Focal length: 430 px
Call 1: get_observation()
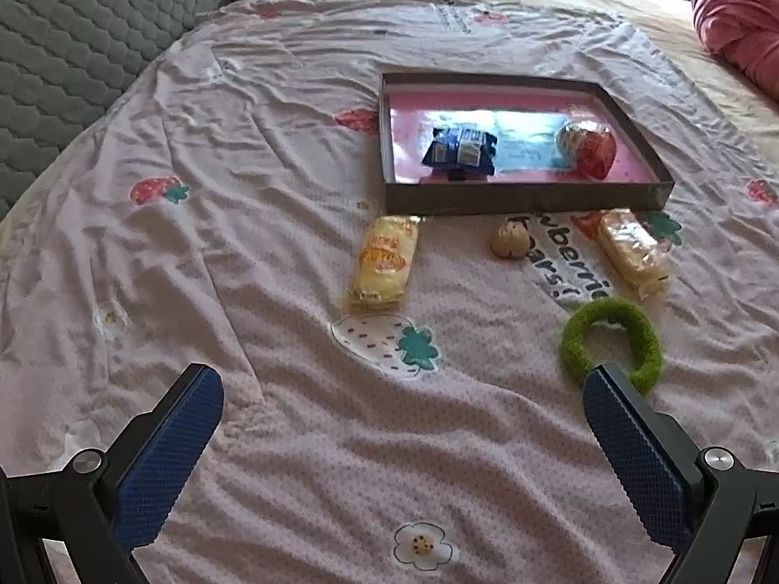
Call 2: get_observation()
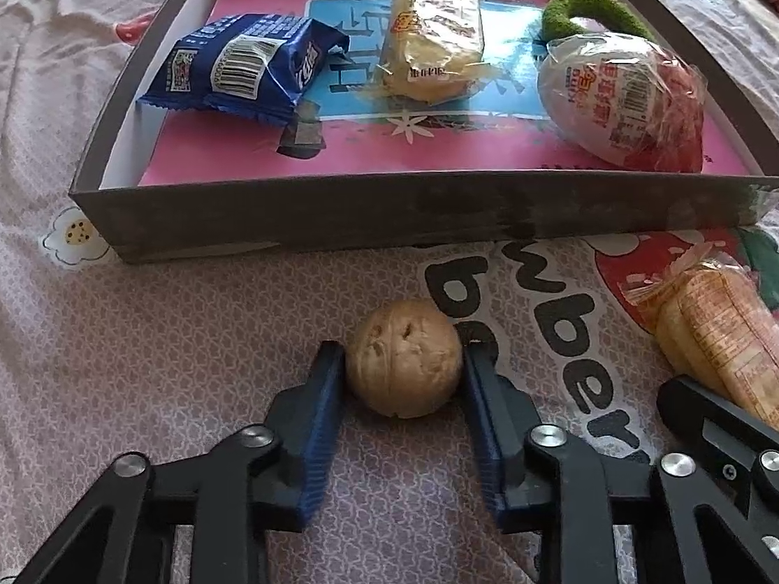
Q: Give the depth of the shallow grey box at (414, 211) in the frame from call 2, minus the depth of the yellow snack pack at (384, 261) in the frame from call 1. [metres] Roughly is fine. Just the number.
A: -0.18
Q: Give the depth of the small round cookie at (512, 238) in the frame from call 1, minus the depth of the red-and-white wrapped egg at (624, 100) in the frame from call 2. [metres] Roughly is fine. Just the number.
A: 0.22
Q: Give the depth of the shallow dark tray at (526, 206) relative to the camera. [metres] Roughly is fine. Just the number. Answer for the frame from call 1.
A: 0.40
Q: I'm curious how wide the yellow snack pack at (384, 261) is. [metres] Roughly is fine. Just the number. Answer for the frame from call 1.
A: 0.04
